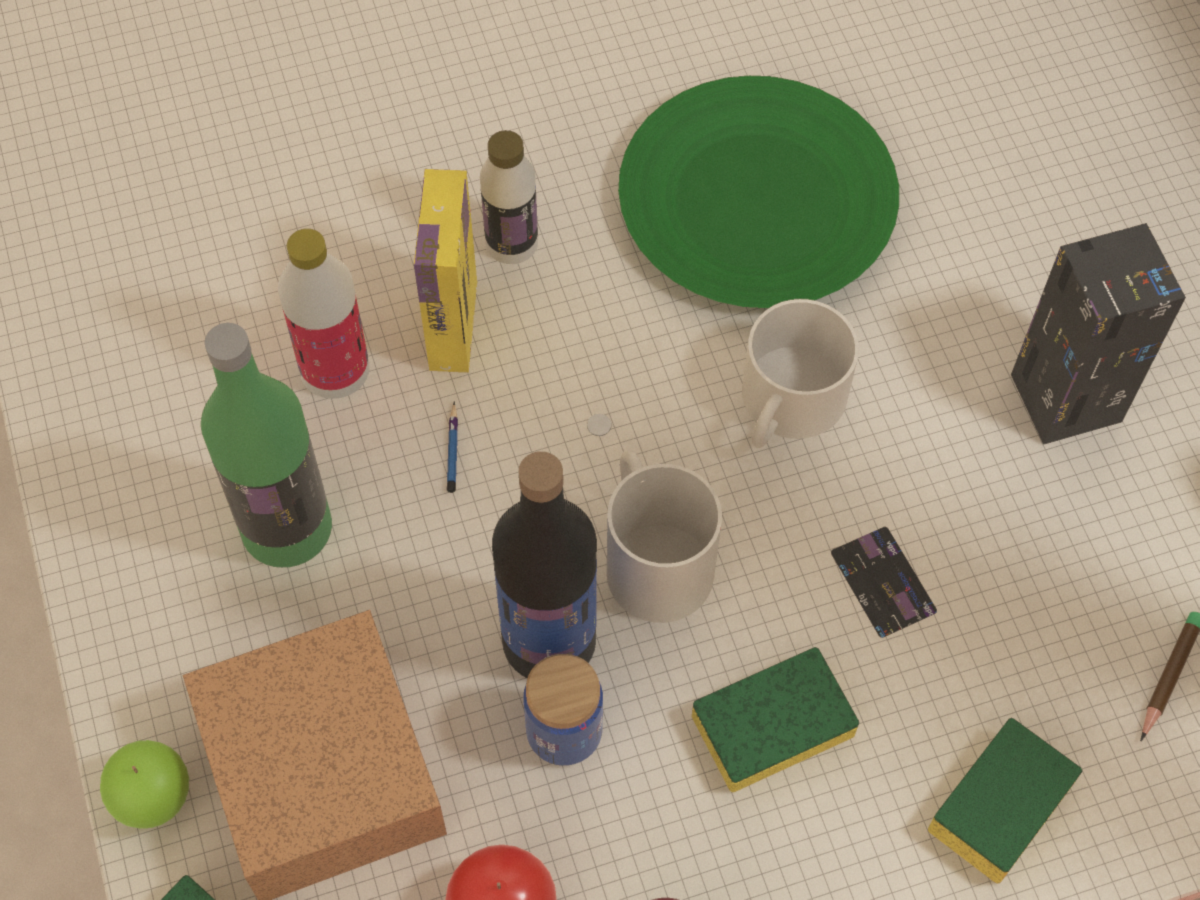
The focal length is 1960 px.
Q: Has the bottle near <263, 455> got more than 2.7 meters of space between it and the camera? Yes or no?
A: No.
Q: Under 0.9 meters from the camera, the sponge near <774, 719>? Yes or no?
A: No.
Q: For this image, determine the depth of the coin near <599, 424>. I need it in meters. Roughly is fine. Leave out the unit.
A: 1.7
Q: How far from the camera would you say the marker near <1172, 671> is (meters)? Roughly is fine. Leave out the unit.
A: 1.6
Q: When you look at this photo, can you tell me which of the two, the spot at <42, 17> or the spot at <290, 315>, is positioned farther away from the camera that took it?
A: spot at <42, 17>
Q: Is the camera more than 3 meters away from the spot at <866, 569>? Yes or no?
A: No.
